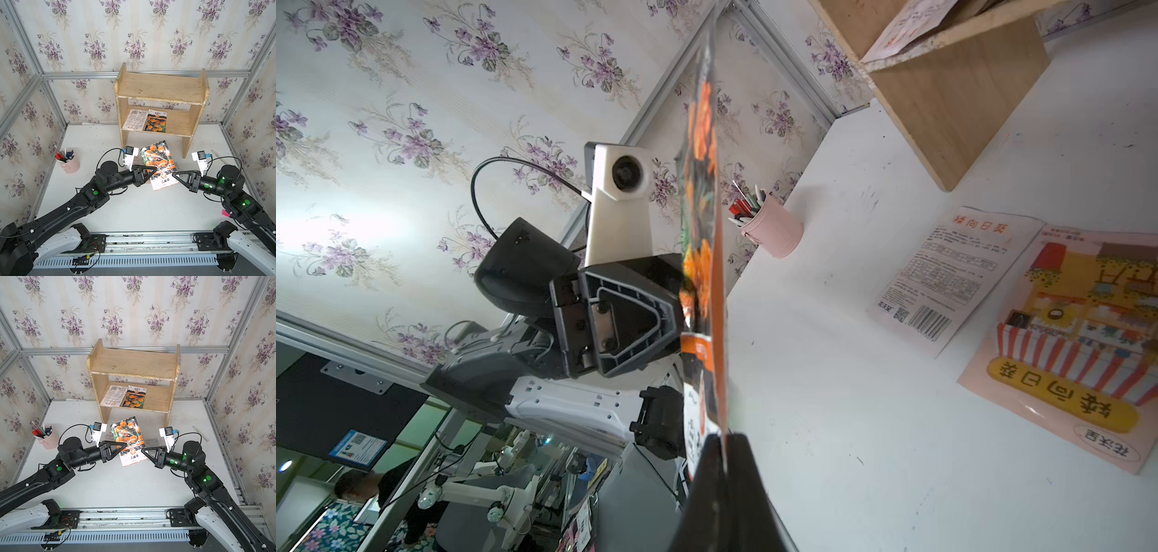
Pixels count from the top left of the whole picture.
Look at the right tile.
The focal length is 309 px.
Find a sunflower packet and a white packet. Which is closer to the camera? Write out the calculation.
Sunflower packet: at (1077, 343), depth ≈ 25.5 cm
White packet: at (944, 277), depth ≈ 37.4 cm
Compare the depths: 25.5 < 37.4
Answer: sunflower packet
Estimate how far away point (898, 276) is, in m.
0.425
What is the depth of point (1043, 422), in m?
0.249
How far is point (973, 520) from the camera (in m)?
0.252
